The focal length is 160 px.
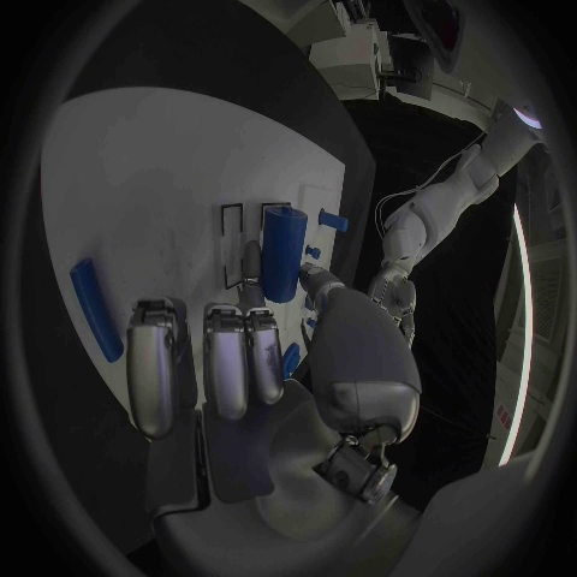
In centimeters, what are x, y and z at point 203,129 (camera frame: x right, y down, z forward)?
(-5.8, -9.2, 8.7)

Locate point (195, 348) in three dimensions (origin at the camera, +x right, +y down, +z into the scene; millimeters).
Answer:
(-84, 45, 135)

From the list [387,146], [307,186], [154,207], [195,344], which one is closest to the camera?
[154,207]

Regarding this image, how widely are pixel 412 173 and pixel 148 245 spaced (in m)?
1.563

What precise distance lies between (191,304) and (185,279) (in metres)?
0.019

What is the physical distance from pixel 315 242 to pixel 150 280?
0.745 feet

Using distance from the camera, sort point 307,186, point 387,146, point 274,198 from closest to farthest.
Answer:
point 274,198, point 307,186, point 387,146

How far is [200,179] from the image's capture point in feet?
0.323

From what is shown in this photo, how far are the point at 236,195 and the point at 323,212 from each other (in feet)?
0.503

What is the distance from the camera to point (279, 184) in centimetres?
16.3

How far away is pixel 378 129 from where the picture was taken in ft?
3.090

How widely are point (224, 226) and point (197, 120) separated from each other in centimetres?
6.8

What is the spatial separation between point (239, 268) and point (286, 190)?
0.094 metres

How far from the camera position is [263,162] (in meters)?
0.138

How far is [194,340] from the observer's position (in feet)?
0.437

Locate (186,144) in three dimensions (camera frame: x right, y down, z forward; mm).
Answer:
(-67, -78, 82)

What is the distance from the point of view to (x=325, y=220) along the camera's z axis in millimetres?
236

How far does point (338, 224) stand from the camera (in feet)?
0.732

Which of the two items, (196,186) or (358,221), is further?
(358,221)

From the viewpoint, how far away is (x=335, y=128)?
0.224 m

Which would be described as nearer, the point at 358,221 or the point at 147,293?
the point at 147,293

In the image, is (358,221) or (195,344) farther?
(358,221)

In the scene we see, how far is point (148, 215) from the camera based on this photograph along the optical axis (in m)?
0.077
